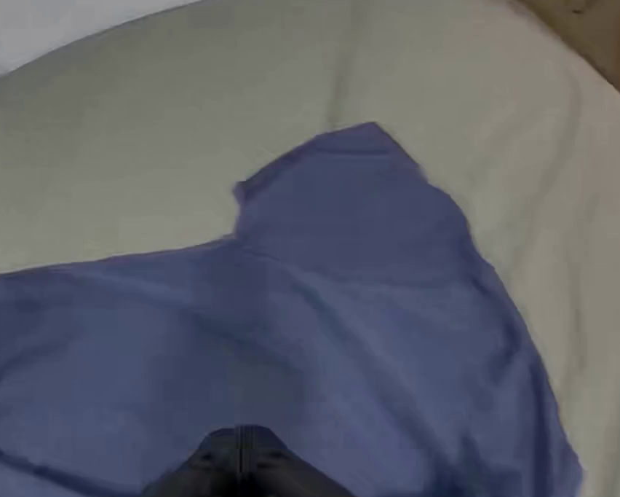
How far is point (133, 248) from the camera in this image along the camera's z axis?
346mm

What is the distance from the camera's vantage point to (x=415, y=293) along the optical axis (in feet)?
0.948

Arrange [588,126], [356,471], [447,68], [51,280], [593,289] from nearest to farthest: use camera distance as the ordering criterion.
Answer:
[356,471], [593,289], [51,280], [588,126], [447,68]

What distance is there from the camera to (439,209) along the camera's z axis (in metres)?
0.335

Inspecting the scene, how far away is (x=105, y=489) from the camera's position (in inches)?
8.54

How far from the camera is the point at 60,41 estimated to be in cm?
87.4

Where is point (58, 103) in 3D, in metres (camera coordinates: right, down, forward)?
(-0.419, -0.255, 0.588)

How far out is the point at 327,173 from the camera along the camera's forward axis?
1.221ft

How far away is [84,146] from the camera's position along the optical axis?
1.559 feet

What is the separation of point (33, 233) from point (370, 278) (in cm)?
35.6

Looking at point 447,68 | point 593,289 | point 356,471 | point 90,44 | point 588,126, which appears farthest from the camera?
point 90,44

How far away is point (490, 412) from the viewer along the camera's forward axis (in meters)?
0.232

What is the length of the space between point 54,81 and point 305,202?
0.656 m

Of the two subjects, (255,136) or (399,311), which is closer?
(399,311)

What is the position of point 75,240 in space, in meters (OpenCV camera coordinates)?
(-0.231, -0.010, 0.364)

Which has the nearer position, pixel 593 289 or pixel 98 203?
pixel 593 289

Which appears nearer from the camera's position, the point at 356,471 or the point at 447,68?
the point at 356,471

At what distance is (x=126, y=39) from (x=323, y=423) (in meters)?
0.830

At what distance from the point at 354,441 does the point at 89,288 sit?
0.818ft

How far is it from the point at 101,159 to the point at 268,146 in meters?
0.210

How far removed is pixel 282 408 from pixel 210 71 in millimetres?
482

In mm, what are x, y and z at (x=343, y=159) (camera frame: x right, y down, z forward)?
(32, -83, 382)

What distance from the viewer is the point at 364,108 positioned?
0.435 m
